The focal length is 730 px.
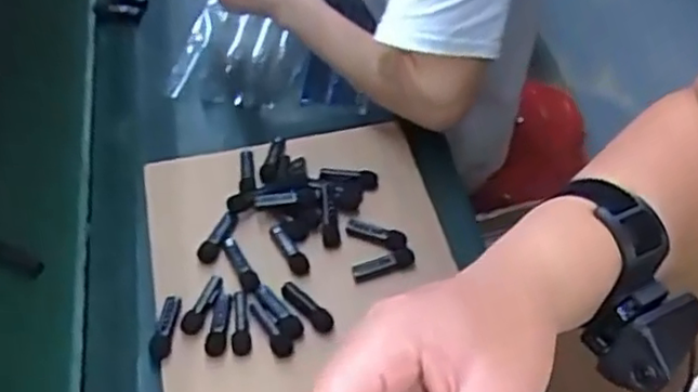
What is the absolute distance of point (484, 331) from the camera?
0.834 ft

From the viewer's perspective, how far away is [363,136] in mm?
859

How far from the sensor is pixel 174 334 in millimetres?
685

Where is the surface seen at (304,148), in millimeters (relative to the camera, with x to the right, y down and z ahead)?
(-51, -54, 844)

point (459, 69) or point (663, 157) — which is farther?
point (459, 69)

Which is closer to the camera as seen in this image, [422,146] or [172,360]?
[172,360]

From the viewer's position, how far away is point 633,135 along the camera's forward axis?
39.3cm

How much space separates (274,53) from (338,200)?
10.19 inches

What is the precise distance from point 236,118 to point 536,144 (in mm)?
478

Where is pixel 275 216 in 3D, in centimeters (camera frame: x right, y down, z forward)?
(-7.7, 2.1, 77.0)

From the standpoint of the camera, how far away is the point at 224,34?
95.3cm

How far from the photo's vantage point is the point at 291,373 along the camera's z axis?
67.1 cm

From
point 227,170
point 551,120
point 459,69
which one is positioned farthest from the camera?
point 551,120

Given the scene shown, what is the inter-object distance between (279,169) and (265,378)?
23.8cm

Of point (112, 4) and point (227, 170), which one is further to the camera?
point (112, 4)

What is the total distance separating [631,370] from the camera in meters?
0.314

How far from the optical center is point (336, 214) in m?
0.769

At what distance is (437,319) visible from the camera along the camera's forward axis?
0.249 meters

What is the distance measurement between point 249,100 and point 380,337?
78.8cm

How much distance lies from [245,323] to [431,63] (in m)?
0.321

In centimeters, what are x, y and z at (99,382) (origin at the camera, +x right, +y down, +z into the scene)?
(-22.9, 17.1, 66.7)

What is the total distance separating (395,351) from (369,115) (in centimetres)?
65.4

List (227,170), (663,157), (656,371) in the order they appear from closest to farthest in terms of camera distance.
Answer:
1. (656,371)
2. (663,157)
3. (227,170)
